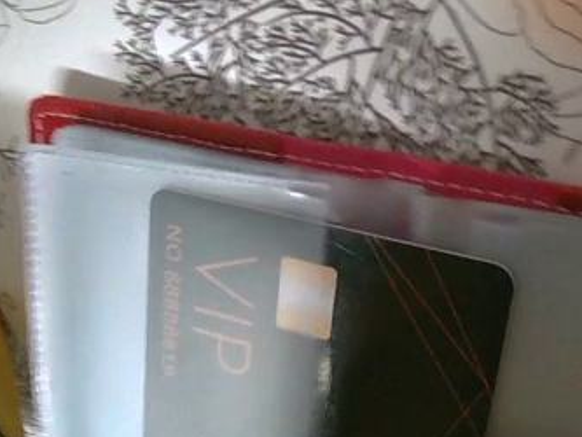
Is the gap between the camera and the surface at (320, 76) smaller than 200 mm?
Yes.
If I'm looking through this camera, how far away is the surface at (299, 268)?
~10.1 cm.
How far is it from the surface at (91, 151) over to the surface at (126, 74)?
~1.5 cm.
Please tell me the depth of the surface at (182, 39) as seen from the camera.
~11.8 cm.
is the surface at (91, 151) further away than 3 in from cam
Yes.
